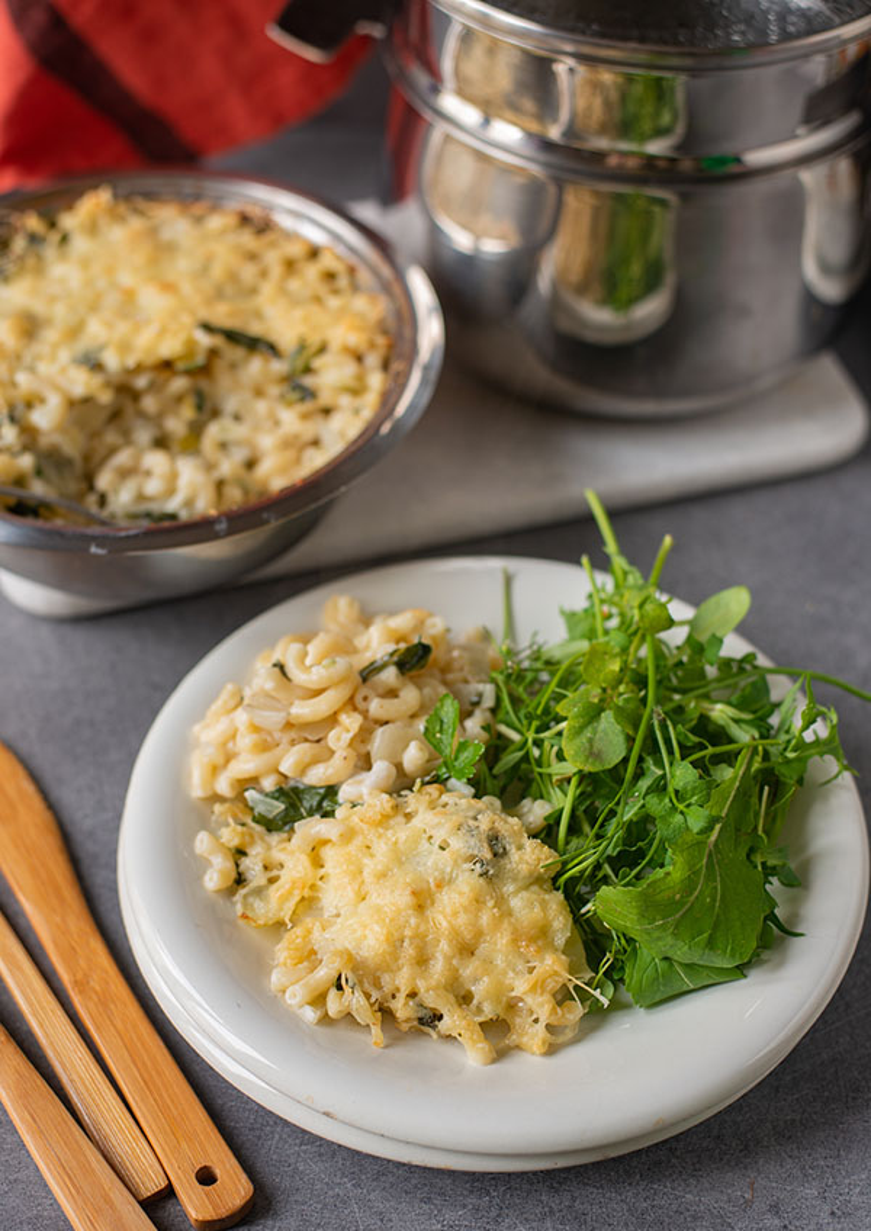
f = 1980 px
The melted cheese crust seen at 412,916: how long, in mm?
131 millimeters.
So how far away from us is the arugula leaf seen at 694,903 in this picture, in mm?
640 millimeters.
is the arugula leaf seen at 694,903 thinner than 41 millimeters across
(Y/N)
N.
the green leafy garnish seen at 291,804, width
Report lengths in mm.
16 millimeters.
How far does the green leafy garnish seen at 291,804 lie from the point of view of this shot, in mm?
704 millimeters.
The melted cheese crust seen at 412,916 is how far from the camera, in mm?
649 millimeters.
